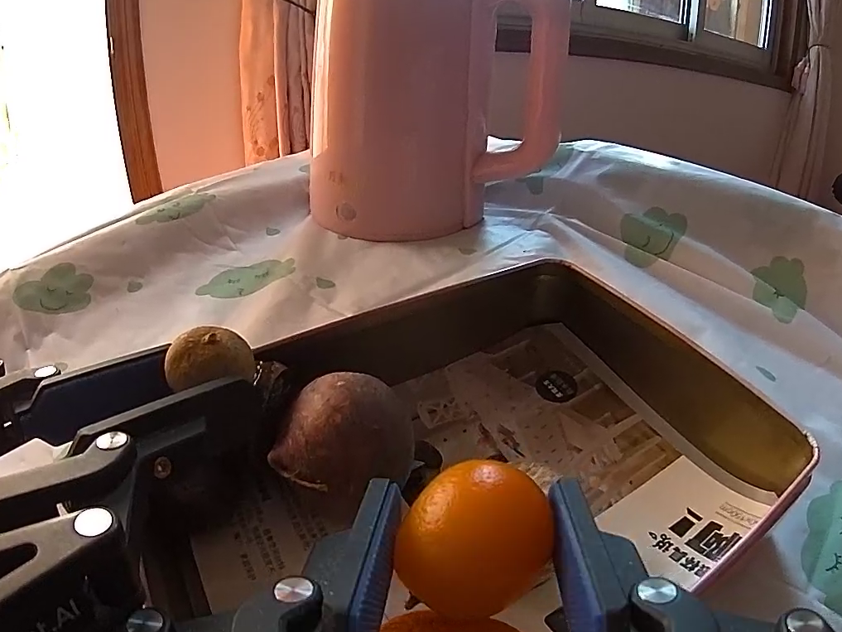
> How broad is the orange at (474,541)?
approx. 32mm
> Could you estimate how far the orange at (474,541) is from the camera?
approx. 100mm
